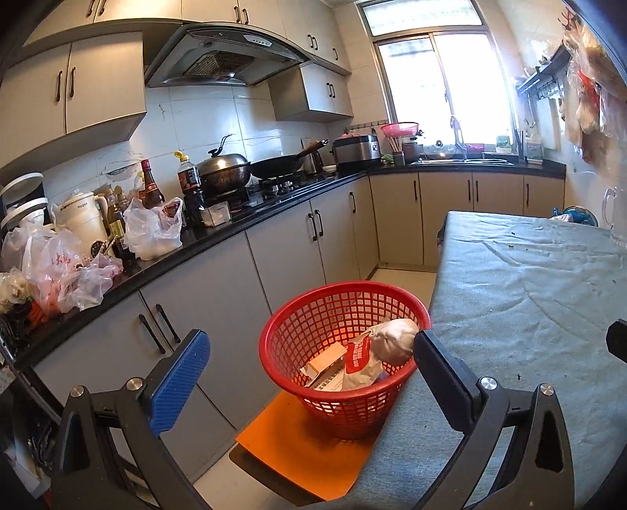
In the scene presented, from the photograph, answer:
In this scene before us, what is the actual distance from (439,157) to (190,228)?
1901mm

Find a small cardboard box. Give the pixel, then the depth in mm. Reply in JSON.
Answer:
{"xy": [327, 359], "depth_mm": 308}

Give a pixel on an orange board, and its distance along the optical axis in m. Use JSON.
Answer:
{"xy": [297, 450], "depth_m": 0.279}

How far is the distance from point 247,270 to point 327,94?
5.046ft

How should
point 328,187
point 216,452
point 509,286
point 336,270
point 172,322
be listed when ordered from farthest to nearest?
point 336,270, point 328,187, point 216,452, point 172,322, point 509,286

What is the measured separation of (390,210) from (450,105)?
1.143 metres

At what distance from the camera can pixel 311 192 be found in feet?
3.375

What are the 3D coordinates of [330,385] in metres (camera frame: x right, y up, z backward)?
(0.026, -0.168, -0.295)

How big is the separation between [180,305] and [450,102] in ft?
7.467

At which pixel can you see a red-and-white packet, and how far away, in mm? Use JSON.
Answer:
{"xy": [359, 355], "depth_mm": 291}

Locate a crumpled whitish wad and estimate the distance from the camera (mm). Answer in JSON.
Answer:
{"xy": [394, 339], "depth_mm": 237}

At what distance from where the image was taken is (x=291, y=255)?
37.94 inches

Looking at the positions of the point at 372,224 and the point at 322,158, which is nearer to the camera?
the point at 372,224

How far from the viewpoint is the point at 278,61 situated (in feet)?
3.227

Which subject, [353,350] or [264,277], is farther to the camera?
[264,277]

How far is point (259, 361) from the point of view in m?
0.838

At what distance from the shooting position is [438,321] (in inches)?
9.62

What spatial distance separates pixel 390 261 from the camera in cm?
179.1

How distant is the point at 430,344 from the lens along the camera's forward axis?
3.55 inches

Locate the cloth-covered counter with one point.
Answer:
(528, 314)

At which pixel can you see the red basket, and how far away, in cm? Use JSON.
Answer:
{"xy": [313, 314], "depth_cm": 37.2}

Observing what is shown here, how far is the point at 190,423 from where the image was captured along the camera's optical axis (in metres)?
0.572

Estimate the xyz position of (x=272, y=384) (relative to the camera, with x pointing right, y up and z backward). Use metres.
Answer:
(-0.165, -0.515, -0.903)
